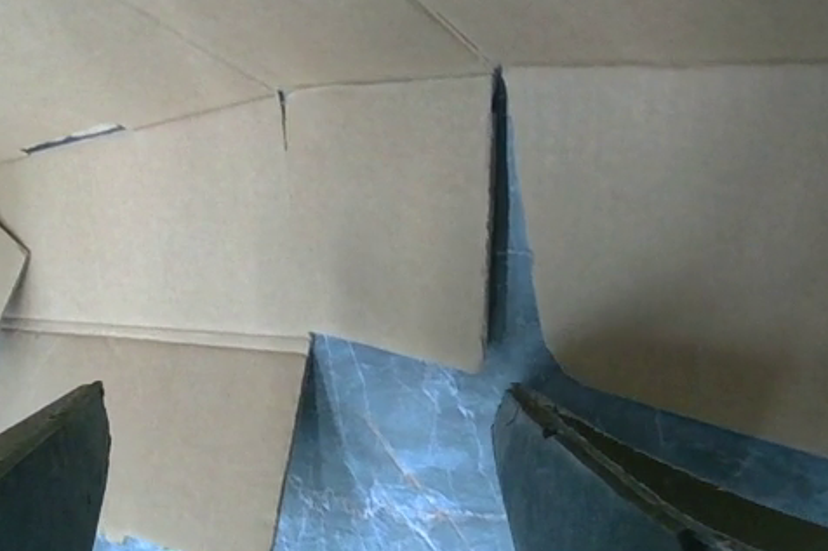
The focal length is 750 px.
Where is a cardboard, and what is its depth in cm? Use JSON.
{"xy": [787, 212], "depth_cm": 11.2}
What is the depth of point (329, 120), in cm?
16.9
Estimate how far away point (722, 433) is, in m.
0.126
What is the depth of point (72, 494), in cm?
12.3
